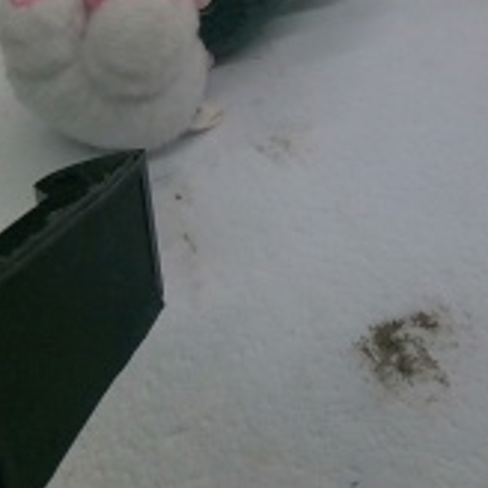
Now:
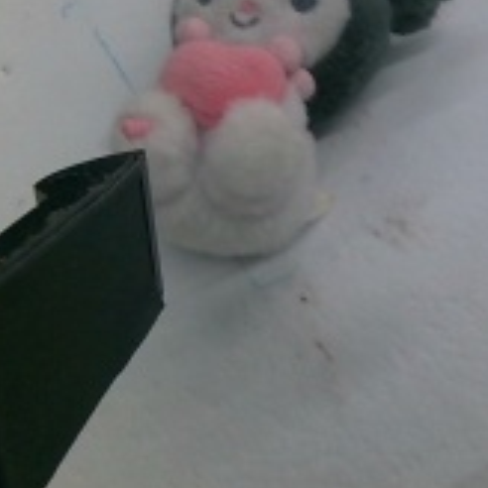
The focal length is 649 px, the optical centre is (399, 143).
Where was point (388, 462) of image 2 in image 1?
[234, 342]
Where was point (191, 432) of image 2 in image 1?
hidden
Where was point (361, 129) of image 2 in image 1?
[262, 61]
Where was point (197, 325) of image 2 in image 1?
hidden
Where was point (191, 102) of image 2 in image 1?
out of view
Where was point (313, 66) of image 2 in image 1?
out of view
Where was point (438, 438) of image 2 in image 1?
[287, 326]
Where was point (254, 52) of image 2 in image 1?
out of view
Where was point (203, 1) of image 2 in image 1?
out of view
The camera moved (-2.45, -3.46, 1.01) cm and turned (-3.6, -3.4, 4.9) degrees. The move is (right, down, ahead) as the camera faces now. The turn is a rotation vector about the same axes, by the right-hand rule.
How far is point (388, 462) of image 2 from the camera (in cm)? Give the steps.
Same point in image 1: (234, 342)
Lens distortion: small
Corrected for the turn = (234, 342) rotated by (3.6, 3.4, -4.9) degrees = (292, 307)
Disparity in y = 307 − 462 = -155 px
Pixels from centre = 307 − 143 = 164 px
Depth = (focal length × move down − pixels from centre × move ahead) ÷ disparity = (649 × (-3.46) − 164 × 1.01) ÷ (-155) = (-2245.54 − 165.64) ÷ (-155) = -2411.18 ÷ (-155) = 15.6 cm
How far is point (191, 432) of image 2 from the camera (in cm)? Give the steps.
Same point in image 1: hidden, so can't triangulate
Estimated depth ≈ 15.7 cm
